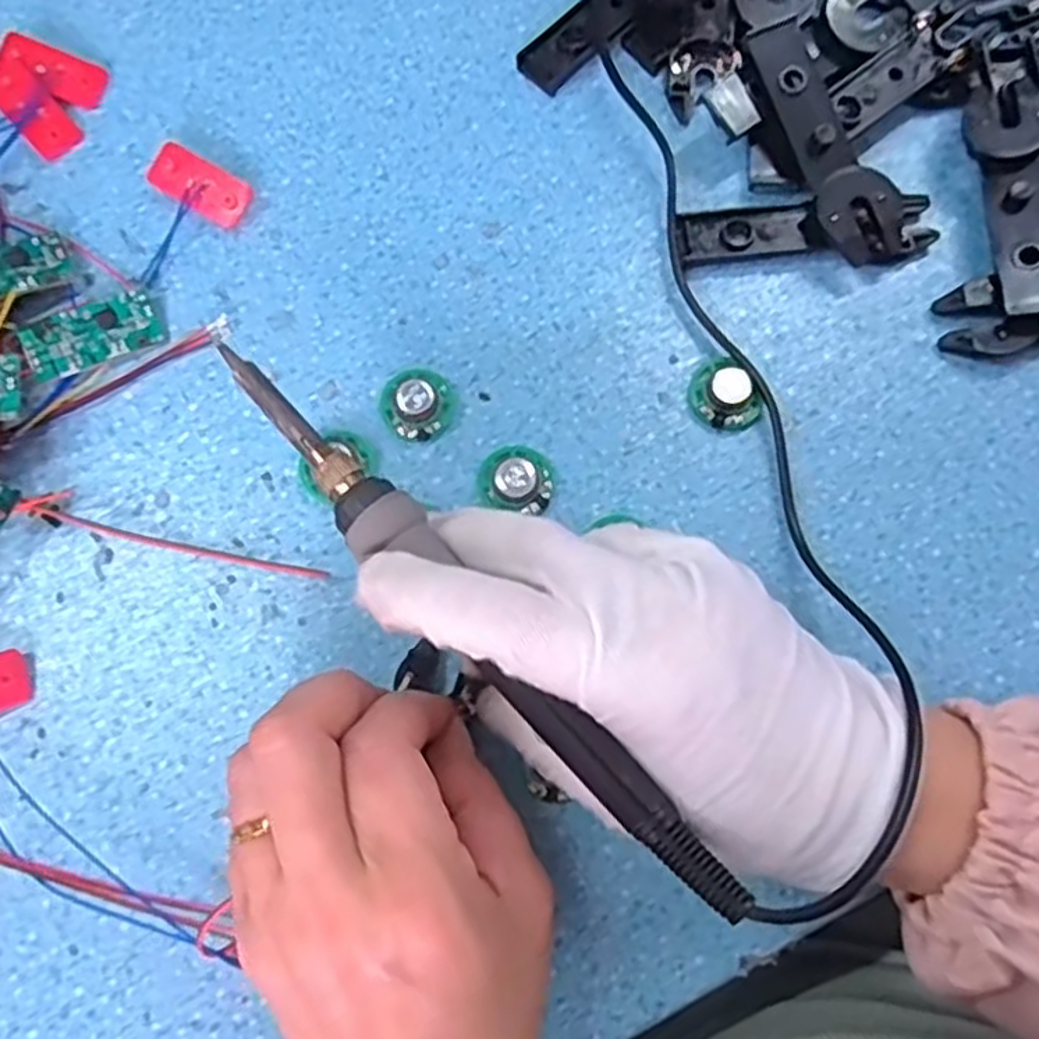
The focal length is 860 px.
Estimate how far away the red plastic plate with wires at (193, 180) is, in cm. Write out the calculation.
Edge pixels: (153, 160), (246, 212)
Physical size: about 4.0 cm
Size in the image = sqrt((246 - 153)^2 + (212 - 160)^2) = 107 px
Distance from the camera = focal length * physical size / size in the image = 860 * 4.0 / 107 = 32.1 cm
